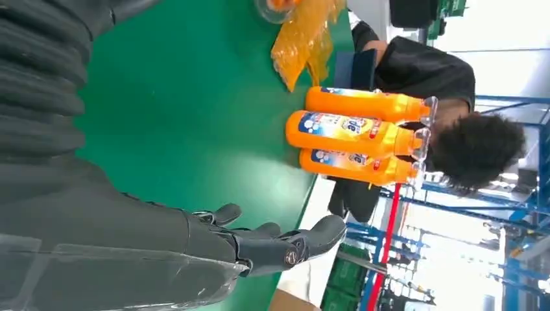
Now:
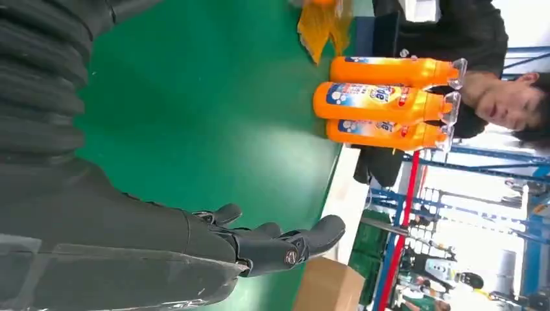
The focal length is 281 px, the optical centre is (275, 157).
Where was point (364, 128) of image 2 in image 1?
[337, 159]
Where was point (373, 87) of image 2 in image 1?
[346, 118]
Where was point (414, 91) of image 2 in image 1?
[386, 125]
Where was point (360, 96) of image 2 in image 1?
[332, 126]
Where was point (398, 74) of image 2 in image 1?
[372, 108]
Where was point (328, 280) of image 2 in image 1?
out of view
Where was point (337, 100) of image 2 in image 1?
[309, 129]
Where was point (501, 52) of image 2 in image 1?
[473, 95]
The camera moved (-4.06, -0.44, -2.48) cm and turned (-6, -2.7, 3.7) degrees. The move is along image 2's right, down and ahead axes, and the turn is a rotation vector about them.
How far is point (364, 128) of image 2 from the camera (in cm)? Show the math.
Same point in image 1: (337, 159)
Lens distortion: small
Without the rotation = (337, 159) rotated by (6, 2.7, -3.7) degrees = (350, 125)
Parallax in x = 350 - 364 = -14 px
Pixels from centre = 350 - 275 = 75 px
Depth = (focal length * move right - pixels from centre * move ahead) / parallax = (281 * (-4.06) - 75 * (-2.48)) / (-14) = (-1140.86 - (-186)) / (-14) = -954.86 / (-14) = 68.2 cm
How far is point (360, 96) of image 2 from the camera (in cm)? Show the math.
Same point in image 1: (332, 126)
Lens distortion: small
Without the rotation = (332, 126) rotated by (6, 2.7, -3.7) degrees = (344, 91)
Parallax in x = 344 - 360 = -16 px
Pixels from centre = 344 - 275 = 69 px
Depth = (focal length * move right - pixels from centre * move ahead) / parallax = (281 * (-4.06) - 69 * (-2.48)) / (-16) = (-1140.86 - (-171.12)) / (-16) = -969.74 / (-16) = 60.6 cm
